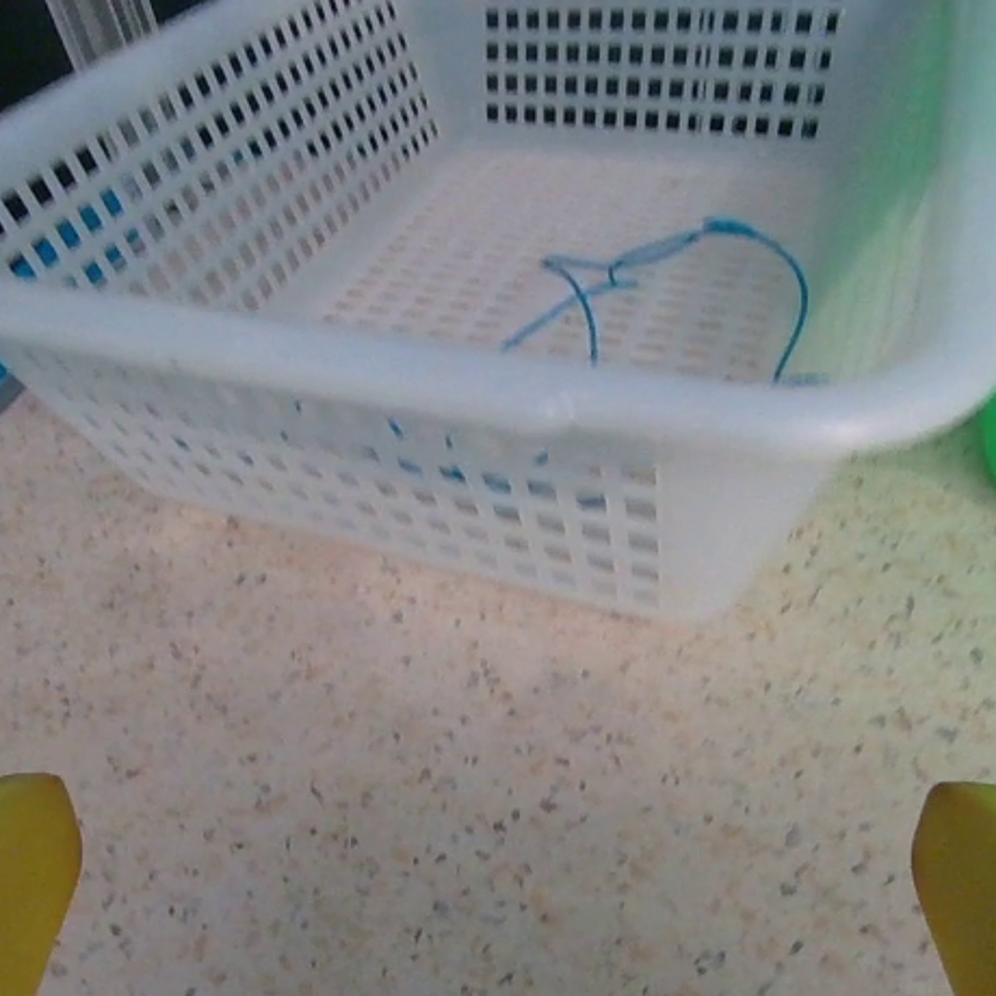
- Given the gripper's current pointing direction, how far ahead of the fingertips is the white basket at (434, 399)?
- 5.9 cm
- To get the tool pointing straight at the white basket, which way do I go and by how much?
- 0.9 cm to the left, 2.9 cm up
